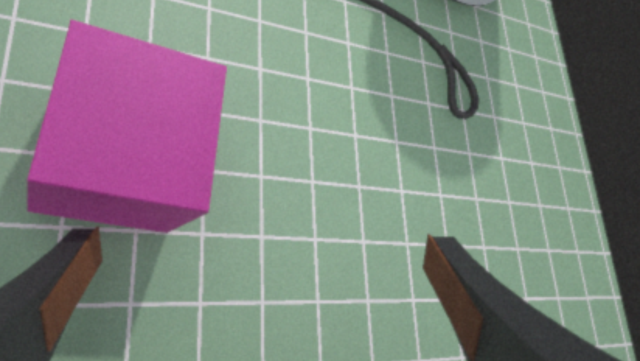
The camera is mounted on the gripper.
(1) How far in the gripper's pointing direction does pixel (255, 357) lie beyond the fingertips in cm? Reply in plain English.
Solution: Still 1.5 cm.
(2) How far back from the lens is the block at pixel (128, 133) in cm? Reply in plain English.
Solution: 10.8 cm, roughly.
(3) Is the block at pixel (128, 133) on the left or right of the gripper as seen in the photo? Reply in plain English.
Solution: Looks like left.
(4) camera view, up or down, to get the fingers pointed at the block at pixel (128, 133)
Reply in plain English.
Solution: Go up.
